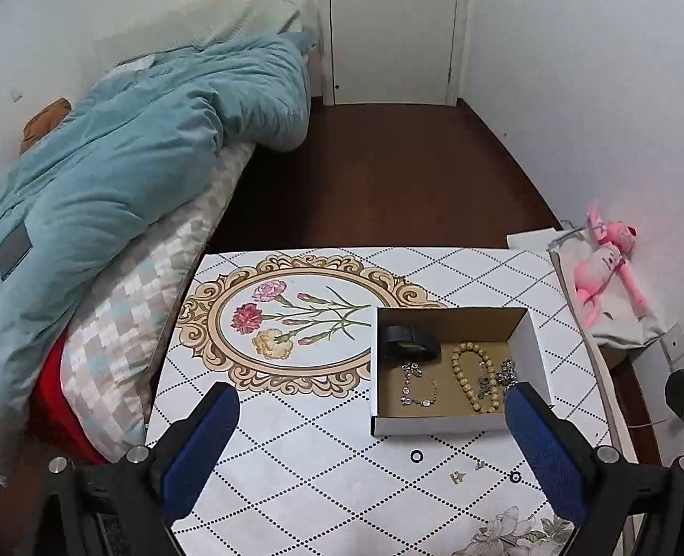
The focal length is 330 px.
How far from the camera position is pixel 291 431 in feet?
1.074

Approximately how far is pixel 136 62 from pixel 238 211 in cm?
144.0

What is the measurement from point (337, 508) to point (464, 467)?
138 mm

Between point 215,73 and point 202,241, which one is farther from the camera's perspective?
point 215,73

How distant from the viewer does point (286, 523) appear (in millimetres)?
260

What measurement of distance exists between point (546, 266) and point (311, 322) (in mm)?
377

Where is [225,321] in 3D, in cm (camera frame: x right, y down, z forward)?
(-15.9, 5.7, 42.6)

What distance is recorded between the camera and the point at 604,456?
2.19 inches

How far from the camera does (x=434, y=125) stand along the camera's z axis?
1.815 metres

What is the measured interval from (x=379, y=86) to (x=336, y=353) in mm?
2120

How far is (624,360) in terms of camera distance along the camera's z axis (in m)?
0.681

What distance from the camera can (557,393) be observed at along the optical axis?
0.325 m

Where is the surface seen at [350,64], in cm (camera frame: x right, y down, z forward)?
(2.9, -140.1, 184.8)

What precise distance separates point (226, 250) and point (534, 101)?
4.613 ft

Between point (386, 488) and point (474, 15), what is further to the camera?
point (474, 15)

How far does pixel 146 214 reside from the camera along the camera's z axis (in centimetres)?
47.1

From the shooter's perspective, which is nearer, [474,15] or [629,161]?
[629,161]

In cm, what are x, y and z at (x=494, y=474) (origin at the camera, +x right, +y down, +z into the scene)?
(15.7, 20.7, 27.5)

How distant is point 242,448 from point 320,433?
0.088 metres

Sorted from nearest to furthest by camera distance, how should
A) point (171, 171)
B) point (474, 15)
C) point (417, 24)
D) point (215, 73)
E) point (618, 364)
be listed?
1. point (171, 171)
2. point (618, 364)
3. point (215, 73)
4. point (474, 15)
5. point (417, 24)

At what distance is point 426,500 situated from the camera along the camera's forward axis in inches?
10.54

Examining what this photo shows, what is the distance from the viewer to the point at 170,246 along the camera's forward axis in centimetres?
51.1

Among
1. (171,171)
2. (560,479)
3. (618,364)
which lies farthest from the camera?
(618,364)
